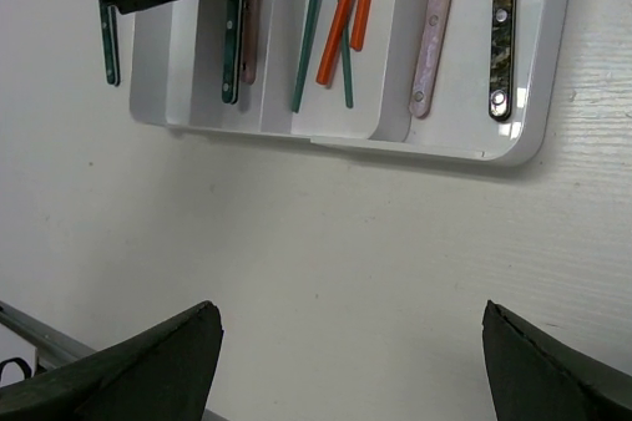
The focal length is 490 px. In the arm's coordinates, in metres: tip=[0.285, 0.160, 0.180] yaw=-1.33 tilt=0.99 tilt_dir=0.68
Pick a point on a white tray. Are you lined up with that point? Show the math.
White tray: pixel (176, 84)
Spot straight below the gripper: (514, 280)
Offset right in the picture ≈ -0.305 m
Offset up in the picture ≈ 0.166 m
Picture right, in the arm's axes = (cos(yaw), sin(yaw)) = (cos(-1.33), sin(-1.33)) = (0.238, -0.971)
Picture up, in the arm's axes = (-sin(yaw), cos(yaw)) = (0.971, 0.238)
Move = offset right × picture right + offset up × picture up = -0.305 × (0.238, -0.971) + 0.166 × (0.971, 0.238) = (0.089, 0.336) m
New position = tip + move = (0.285, 0.160) + (0.089, 0.336) = (0.374, 0.496) m
Length of the move = √(0.089² + 0.336²) = 0.348 m
Lined up (within 0.02 m)? 0.348 ≥ 0.02, so no
